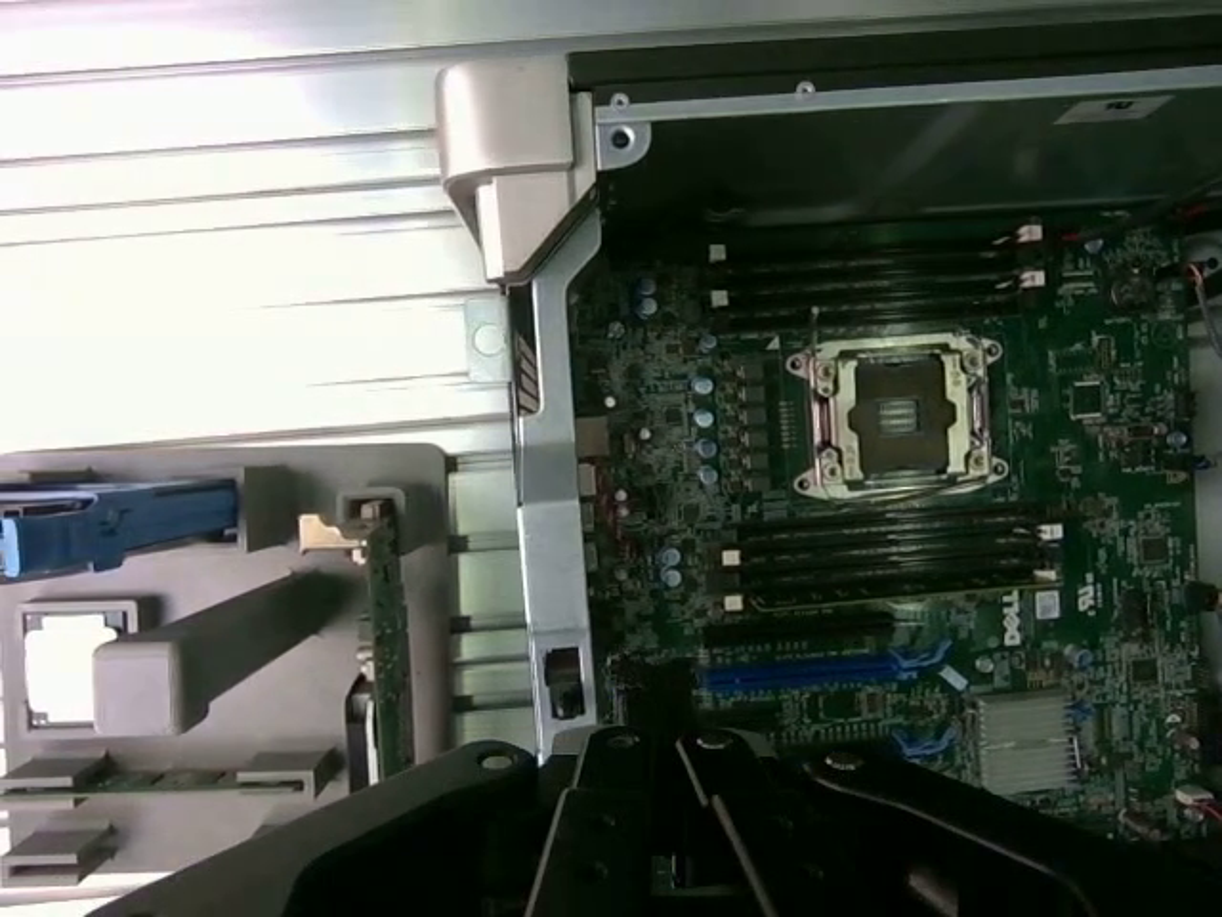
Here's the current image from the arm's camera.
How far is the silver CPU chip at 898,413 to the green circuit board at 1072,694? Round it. 16 centimetres
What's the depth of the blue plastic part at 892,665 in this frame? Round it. 35 centimetres
